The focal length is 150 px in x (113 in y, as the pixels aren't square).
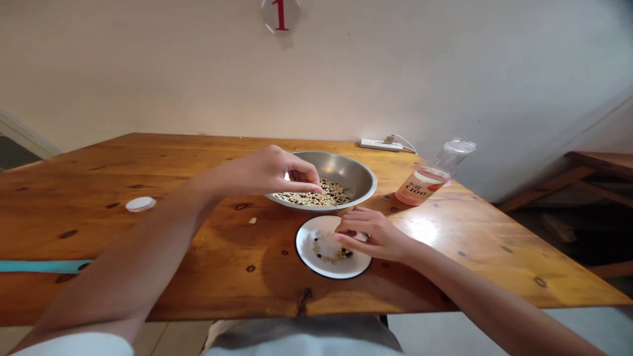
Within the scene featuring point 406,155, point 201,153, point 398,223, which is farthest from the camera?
point 406,155

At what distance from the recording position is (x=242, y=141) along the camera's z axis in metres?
0.611

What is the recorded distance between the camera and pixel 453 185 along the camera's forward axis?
45.6cm

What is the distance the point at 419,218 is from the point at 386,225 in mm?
195

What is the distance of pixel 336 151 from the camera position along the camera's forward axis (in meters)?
0.608

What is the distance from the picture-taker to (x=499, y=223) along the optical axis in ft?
1.107

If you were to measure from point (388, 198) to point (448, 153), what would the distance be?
0.173m

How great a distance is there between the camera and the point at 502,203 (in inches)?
44.49

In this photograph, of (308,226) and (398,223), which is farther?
(398,223)

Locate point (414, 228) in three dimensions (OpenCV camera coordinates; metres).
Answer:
(0.207, 0.132, 0.309)

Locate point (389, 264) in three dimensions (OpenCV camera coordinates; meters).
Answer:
(0.124, 0.181, 0.243)

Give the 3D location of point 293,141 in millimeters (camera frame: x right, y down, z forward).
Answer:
(-73, -209, 665)

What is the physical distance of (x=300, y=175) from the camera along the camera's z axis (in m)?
0.202

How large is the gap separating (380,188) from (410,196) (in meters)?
0.078

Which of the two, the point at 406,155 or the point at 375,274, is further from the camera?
the point at 406,155

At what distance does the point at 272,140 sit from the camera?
0.639 meters

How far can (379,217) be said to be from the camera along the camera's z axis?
0.214 meters

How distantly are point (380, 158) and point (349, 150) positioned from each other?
12.2cm

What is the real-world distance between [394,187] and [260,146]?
1.580 feet

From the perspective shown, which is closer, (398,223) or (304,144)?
(398,223)

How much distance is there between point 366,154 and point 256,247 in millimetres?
543

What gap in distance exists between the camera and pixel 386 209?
34.9 cm

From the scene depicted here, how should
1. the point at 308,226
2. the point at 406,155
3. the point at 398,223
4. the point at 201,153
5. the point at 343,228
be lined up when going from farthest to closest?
the point at 406,155, the point at 201,153, the point at 398,223, the point at 308,226, the point at 343,228
